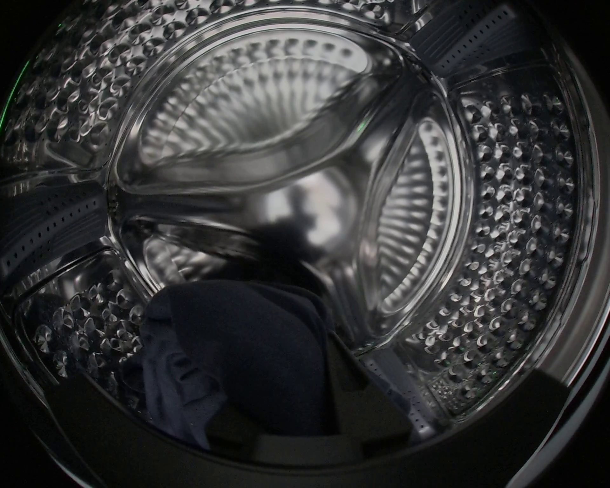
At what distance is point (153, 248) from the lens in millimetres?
162

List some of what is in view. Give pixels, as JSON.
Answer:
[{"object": "drum", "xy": [254, 356]}]

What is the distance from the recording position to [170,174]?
143mm
